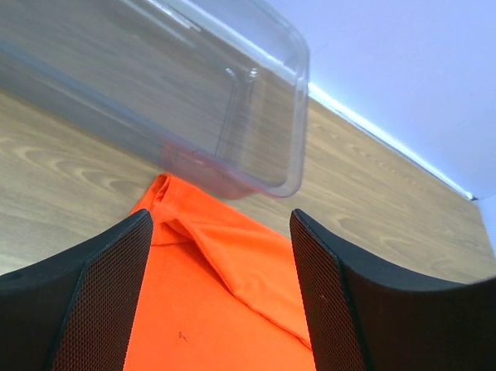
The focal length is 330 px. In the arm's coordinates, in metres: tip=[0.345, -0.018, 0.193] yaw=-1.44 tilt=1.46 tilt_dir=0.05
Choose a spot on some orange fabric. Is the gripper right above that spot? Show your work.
Orange fabric: pixel (220, 308)
Spot straight below the gripper: (113, 287)
Offset right in the picture ≈ 0.109 m
Offset up in the picture ≈ -0.008 m
Picture right, in the arm's axes = (cos(yaw), sin(yaw)) = (cos(-1.44), sin(-1.44)) = (0.130, -0.991)
Picture up, in the arm's axes = (-sin(yaw), cos(yaw)) = (0.991, 0.130)
Move = offset right × picture right + offset up × picture up = 0.109 × (0.130, -0.991) + (-0.008) × (0.991, 0.130) = (0.006, -0.109) m
Goal = tip + move = (0.345, -0.018) + (0.006, -0.109) = (0.351, -0.127) m
Length of the move = √(0.006² + (-0.109)²) = 0.109 m
Lined up (within 0.02 m)? 0.109 ≥ 0.02, so no
